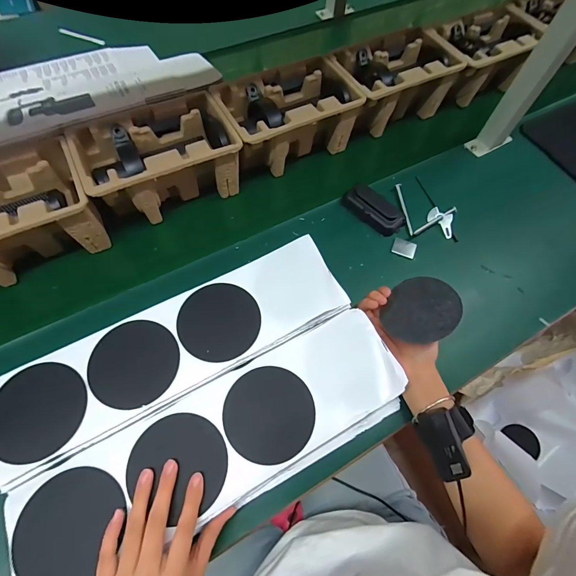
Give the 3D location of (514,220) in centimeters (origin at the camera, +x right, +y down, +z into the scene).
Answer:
(38.7, -11.6, 55.9)

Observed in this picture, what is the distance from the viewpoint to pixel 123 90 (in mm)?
537

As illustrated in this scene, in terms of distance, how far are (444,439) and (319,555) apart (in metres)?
0.192

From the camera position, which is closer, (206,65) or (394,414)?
(394,414)

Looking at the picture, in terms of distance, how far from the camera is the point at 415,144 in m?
0.753

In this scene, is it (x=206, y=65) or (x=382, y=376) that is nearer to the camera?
(x=382, y=376)

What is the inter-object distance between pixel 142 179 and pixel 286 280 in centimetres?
24.6

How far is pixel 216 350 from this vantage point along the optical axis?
36.8cm

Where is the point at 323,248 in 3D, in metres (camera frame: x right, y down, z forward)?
(0.057, -0.063, 0.525)

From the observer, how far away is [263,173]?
23.70 inches

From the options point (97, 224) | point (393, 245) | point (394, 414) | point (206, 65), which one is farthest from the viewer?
point (206, 65)

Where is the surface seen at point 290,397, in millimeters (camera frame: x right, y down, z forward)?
(3, 119, 355)

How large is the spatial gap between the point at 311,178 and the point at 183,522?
604 millimetres

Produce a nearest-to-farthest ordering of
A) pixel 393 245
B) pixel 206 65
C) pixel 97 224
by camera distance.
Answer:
pixel 97 224 < pixel 393 245 < pixel 206 65

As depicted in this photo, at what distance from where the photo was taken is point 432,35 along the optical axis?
64.9 centimetres

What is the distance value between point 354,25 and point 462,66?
1.574 m

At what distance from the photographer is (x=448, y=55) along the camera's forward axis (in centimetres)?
63.0

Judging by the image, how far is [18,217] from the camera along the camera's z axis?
410mm

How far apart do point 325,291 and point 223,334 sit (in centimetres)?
13.2

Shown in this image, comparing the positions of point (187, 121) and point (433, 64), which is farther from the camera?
point (433, 64)

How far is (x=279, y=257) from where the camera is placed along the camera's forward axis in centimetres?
41.1

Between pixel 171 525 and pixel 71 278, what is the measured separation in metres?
0.381

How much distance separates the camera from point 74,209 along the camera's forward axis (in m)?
0.427
